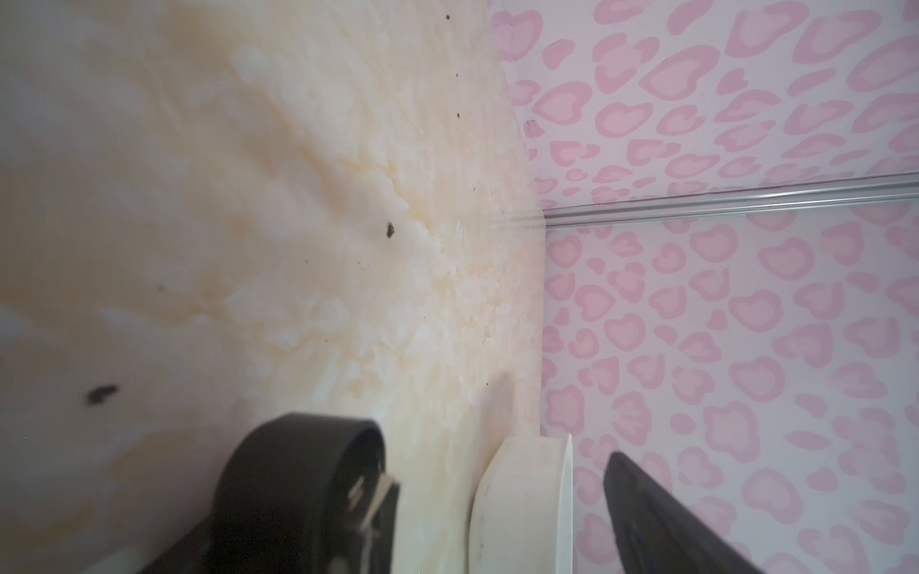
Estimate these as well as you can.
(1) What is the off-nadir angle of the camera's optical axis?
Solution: 68°
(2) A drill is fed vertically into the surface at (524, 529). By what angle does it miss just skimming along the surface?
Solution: 11°
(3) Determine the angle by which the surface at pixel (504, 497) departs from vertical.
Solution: 9°
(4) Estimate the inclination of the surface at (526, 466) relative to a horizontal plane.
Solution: 81°
